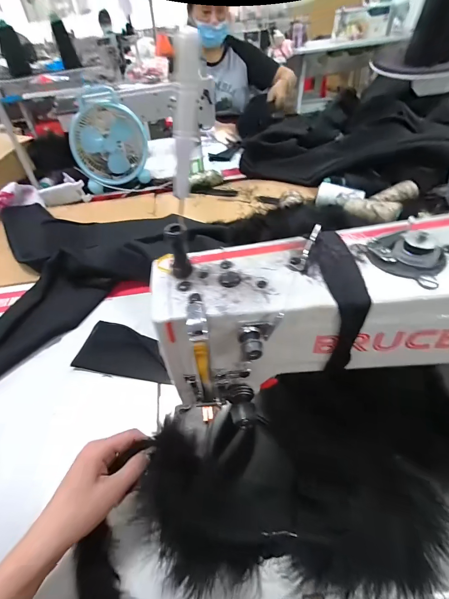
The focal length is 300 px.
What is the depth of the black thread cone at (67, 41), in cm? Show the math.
Edges: (51, 12), (74, 69)
Real size: about 14.6 cm
Apparent size = sqrt((74 - 51)^2 + (69 - 12)^2) = 61 px
Depth = focal length * real size / apparent size = 300 * 14.6 / 61 = 71.8 cm
